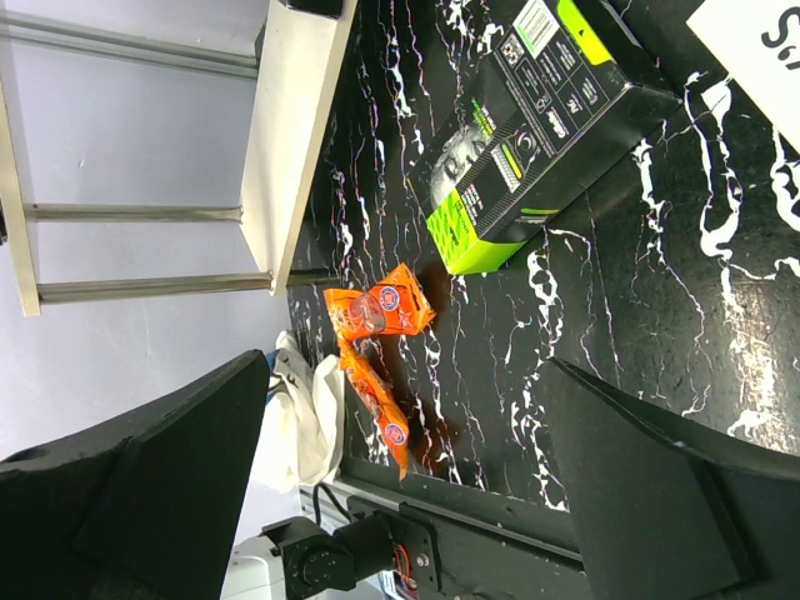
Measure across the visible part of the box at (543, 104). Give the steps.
Actual size ≈ 18.4 cm
Edge pixels: (422, 211), (627, 30)
Apparent size = √((627 - 422)² + (211 - 30)²) = 273 px
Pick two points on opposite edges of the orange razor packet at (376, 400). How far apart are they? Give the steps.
Actual size ≈ 15.8 cm
Edge pixels: (345, 342), (409, 460)
Apparent size = √((409 - 345)² + (460 - 342)²) = 134 px
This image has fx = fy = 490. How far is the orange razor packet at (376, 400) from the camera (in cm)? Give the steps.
Depth = focal length × actual size / apparent size = 490 × 15.8 / 134 = 57.8 cm
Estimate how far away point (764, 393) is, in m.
0.26
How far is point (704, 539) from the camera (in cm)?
6.8
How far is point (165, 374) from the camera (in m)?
0.75
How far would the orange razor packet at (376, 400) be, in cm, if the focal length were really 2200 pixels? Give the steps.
Depth = focal length × actual size / apparent size = 2200 × 15.8 / 134 = 259.4 cm
